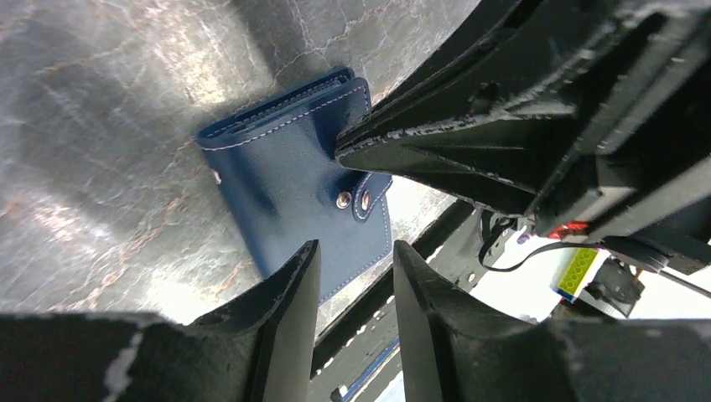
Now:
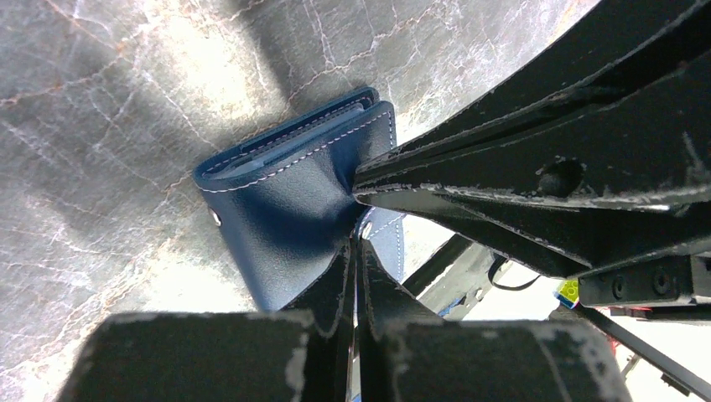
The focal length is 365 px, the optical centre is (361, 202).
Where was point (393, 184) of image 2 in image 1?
[366, 139]
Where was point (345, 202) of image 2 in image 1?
[330, 166]
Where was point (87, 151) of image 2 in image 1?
[109, 114]
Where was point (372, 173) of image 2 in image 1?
[350, 135]
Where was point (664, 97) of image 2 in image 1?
[541, 21]
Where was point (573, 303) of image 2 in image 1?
[572, 296]
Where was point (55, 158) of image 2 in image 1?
[84, 119]
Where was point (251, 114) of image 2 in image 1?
[243, 88]
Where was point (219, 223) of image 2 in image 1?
[219, 181]
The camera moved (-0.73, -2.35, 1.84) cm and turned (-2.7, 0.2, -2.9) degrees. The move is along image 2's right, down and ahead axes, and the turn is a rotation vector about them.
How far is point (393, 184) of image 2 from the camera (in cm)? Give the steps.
Same point in image 1: (366, 139)
Lens distortion: small
Without the rotation = (366, 139) rotated by (2.7, -0.2, 2.9) degrees = (368, 121)
Shift in y = 121 - 184 = -63 px
Pixels from centre = 121 - 202 = -81 px
Depth = (focal length * move down - pixels from centre * move ahead) / shift = (365 * (-2.35) - (-81) * 1.84) / (-63) = (-857.75 - (-149.04)) / (-63) = -708.71 / (-63) = 11.2 cm
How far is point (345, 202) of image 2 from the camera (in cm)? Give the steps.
Same point in image 1: (330, 166)
Lens distortion: small
Without the rotation = (330, 166) rotated by (2.7, -0.2, 2.9) degrees = (331, 147)
Shift in y = 147 - 202 = -55 px
Pixels from centre = 147 - 202 = -55 px
Depth = (focal length * move down - pixels from centre * move ahead) / shift = (365 * (-2.35) - (-55) * 1.84) / (-55) = (-857.75 - (-101.2)) / (-55) = -756.55 / (-55) = 13.8 cm
